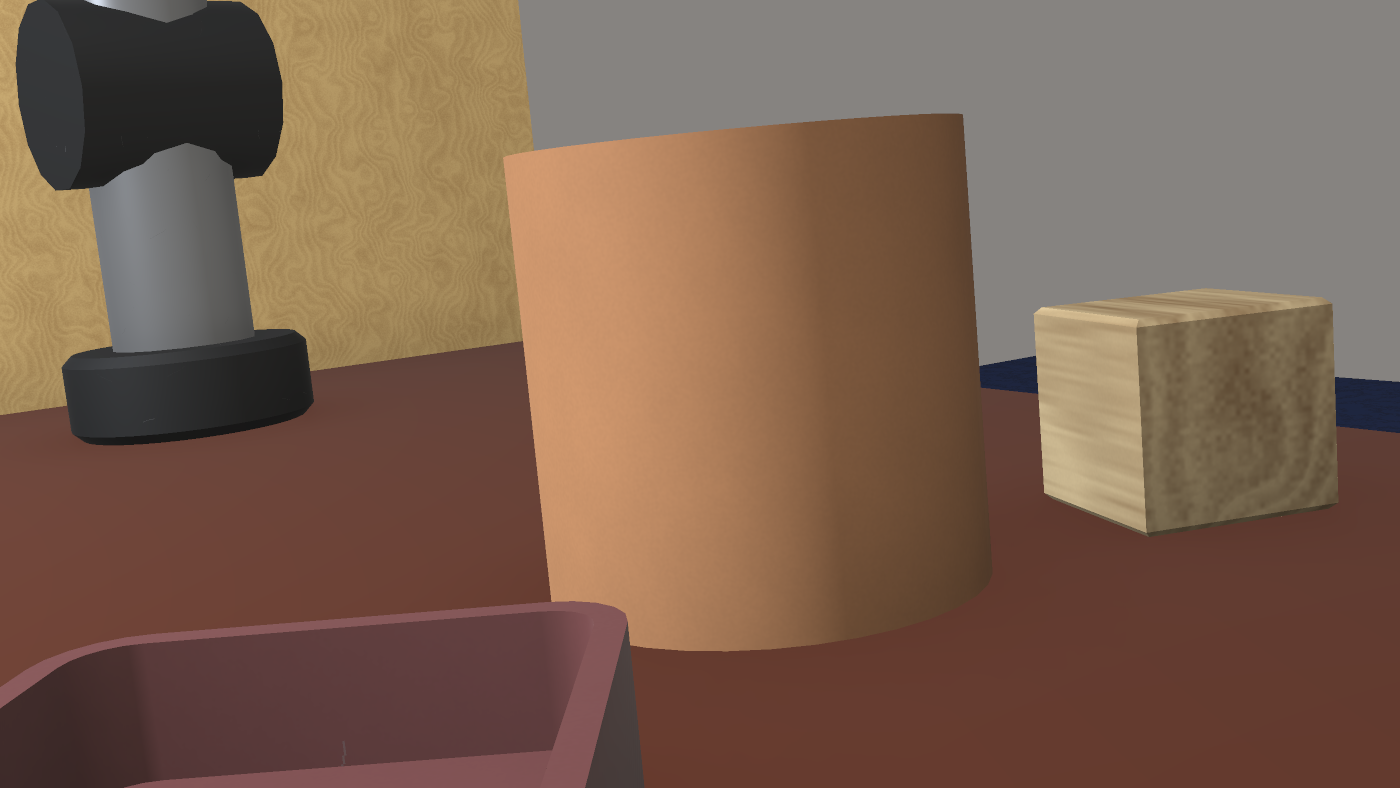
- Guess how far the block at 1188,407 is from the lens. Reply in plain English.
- 0.296 m, roughly.
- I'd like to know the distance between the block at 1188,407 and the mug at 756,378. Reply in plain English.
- That's roughly 0.105 m.
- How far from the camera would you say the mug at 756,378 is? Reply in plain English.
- The depth is 0.243 m.
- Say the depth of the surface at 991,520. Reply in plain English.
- The surface at 991,520 sits about 0.325 m away.
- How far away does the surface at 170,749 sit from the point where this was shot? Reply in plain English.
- I'd estimate 0.206 m.
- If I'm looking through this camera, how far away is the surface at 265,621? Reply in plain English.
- Somewhere near 0.296 m.
